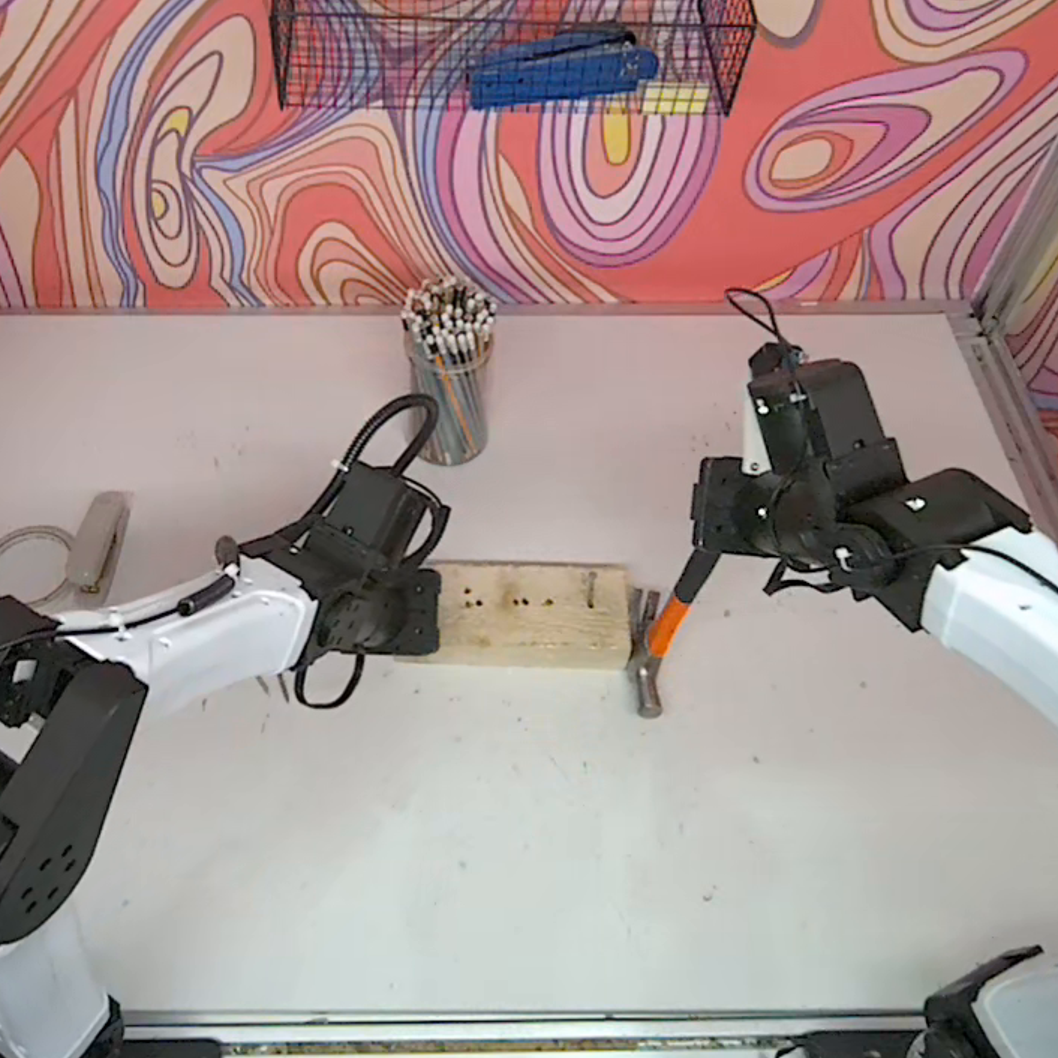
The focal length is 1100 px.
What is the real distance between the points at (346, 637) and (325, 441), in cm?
40.5
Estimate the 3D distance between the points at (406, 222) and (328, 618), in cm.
61.0
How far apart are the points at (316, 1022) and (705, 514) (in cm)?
46.2
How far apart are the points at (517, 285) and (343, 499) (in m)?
0.567
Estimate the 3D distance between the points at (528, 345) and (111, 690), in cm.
85.2
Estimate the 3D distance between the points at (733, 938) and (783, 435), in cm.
42.1
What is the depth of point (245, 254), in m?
1.211
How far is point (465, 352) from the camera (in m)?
0.978
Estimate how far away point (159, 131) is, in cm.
109.4
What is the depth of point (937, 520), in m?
0.579
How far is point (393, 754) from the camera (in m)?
0.915
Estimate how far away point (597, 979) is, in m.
0.799
